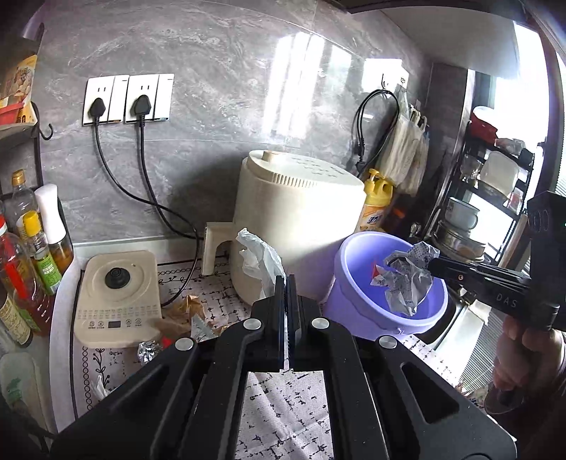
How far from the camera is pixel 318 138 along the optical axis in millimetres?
511

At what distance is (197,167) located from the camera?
0.41 m

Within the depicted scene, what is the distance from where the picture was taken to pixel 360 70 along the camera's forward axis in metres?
0.45

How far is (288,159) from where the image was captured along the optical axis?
38.3 cm

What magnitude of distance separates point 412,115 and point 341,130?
0.984 ft

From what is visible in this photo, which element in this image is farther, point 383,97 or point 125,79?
point 383,97

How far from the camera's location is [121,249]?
15.06 inches

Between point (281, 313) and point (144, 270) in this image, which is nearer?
point (281, 313)

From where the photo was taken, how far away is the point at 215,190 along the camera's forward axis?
1.482 feet

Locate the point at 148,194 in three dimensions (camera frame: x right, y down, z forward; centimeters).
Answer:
(-27.1, -6.5, 37.6)

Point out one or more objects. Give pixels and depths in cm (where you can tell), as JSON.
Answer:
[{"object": "small red scrap", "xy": [375, 270]}, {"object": "crumpled printed paper", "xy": [407, 283], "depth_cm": 19.1}]

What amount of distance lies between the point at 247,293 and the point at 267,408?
204mm

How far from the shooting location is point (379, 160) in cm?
61.9

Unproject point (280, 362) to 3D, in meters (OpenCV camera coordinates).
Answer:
(-0.001, 0.048, 0.066)

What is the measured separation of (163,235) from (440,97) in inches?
41.04

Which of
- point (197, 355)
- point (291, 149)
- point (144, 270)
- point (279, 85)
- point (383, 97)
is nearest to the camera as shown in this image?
point (197, 355)

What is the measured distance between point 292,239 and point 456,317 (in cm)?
55.5

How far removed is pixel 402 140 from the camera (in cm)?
56.7
